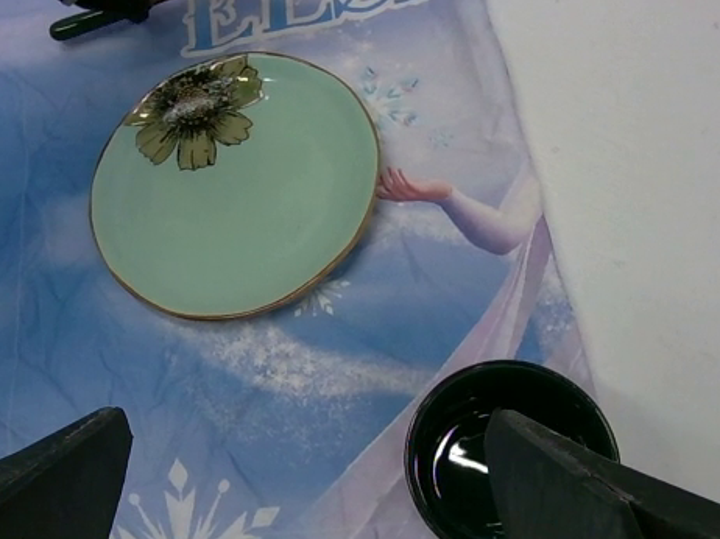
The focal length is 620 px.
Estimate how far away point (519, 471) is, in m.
0.123
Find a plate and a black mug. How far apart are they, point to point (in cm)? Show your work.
Plate: pixel (237, 176), depth ≈ 42.0 cm
Black mug: pixel (444, 454), depth ≈ 33.2 cm
Difference in the image plane ≈ 21.1 cm
Depth difference = 42.0 - 33.2 = 8.8 cm
Straight-line distance = √(difference in the image plane² + depth difference²) = √(21.1² + 8.8²) = 22.9 cm
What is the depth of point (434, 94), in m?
0.410
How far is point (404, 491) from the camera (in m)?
0.342
